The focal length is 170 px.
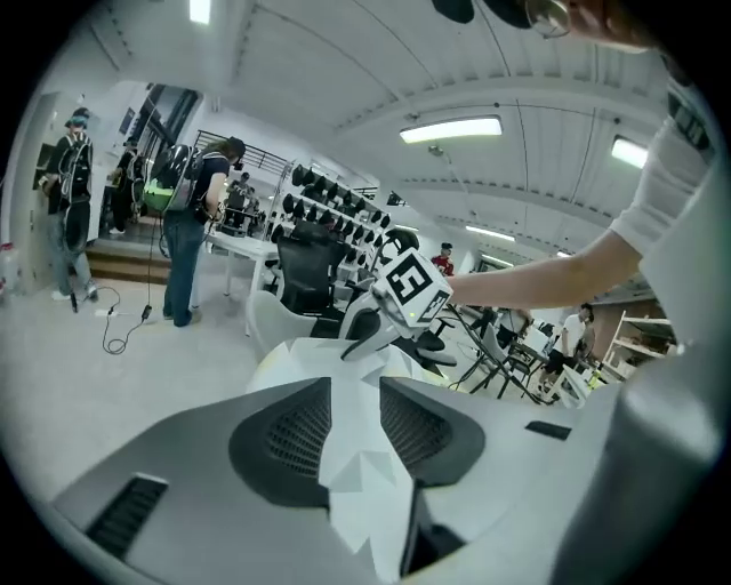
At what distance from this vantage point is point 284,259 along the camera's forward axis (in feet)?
3.879

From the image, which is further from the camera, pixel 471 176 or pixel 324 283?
pixel 471 176

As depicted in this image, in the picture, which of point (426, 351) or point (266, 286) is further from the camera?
point (266, 286)

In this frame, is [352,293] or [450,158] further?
[450,158]

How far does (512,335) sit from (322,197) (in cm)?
345.2

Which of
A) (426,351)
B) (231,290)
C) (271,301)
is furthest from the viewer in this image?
(231,290)

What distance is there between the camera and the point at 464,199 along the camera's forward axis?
3.111m

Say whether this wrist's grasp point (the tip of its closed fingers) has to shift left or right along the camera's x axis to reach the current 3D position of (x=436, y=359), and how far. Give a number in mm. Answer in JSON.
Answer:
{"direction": "right", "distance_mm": 358}

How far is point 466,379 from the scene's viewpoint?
185.4cm

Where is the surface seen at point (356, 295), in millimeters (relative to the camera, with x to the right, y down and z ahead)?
(-41, 18, 1388)

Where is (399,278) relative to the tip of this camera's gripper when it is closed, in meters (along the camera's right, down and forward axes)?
(0.042, -0.073, 0.117)

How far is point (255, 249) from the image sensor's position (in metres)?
1.188

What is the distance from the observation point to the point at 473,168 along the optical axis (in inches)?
81.99

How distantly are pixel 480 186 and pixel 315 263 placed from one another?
10.163 ft

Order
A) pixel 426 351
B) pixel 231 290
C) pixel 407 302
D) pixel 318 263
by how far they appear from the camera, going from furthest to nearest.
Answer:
pixel 231 290, pixel 318 263, pixel 426 351, pixel 407 302

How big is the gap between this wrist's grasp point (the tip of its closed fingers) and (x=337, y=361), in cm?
17.2

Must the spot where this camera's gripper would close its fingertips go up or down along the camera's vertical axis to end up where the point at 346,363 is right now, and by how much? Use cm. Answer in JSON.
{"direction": "down", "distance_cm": 6.3}

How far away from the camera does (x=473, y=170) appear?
214.1 centimetres

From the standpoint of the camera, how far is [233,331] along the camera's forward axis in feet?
4.381

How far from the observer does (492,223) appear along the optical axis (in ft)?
11.695

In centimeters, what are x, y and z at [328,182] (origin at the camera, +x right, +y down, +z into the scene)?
(-48.5, -160.7, 221.7)

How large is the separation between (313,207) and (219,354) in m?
2.092

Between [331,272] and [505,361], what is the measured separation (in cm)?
232.8

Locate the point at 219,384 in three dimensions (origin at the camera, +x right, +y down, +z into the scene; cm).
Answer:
(-91.0, 58.7, 83.9)

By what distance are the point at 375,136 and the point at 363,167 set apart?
123.5cm

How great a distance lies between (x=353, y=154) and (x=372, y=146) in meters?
0.614

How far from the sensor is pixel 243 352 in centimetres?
119.2
